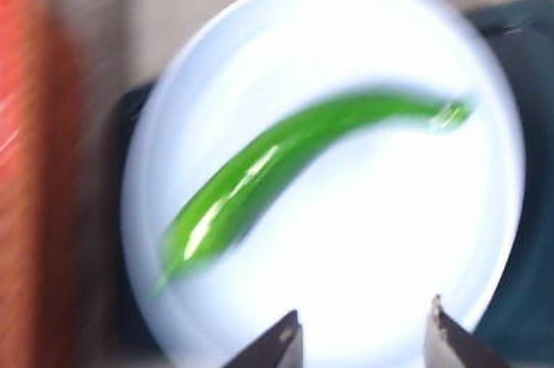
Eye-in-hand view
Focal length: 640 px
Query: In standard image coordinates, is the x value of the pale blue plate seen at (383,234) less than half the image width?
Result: no
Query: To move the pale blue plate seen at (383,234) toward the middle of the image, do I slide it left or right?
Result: left
